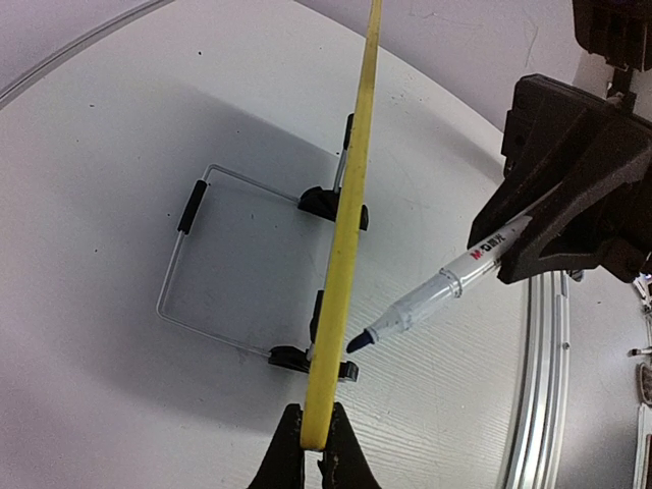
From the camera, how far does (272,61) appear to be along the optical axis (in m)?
0.456

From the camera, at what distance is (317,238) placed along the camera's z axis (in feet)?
1.122

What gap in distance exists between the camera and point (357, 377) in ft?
0.928

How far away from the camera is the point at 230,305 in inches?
11.03

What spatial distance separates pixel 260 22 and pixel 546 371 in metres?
0.680

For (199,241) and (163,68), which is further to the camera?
(163,68)

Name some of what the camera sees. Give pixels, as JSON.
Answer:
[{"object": "wire stand", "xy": [191, 208]}]

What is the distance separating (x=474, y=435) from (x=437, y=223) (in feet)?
0.838

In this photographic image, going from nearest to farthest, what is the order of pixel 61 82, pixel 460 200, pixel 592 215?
pixel 592 215, pixel 61 82, pixel 460 200

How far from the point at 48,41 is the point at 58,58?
34mm

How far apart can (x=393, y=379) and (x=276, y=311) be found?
127mm

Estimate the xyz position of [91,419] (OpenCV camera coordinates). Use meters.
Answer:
(-0.168, 0.134, 0.195)

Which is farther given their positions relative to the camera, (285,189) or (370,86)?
(285,189)

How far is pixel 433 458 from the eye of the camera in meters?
0.273

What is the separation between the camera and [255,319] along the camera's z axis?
0.282 meters

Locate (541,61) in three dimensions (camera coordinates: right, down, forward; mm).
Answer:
(430, -339, 510)

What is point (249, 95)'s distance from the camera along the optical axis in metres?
0.406

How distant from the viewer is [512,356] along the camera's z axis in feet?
1.204
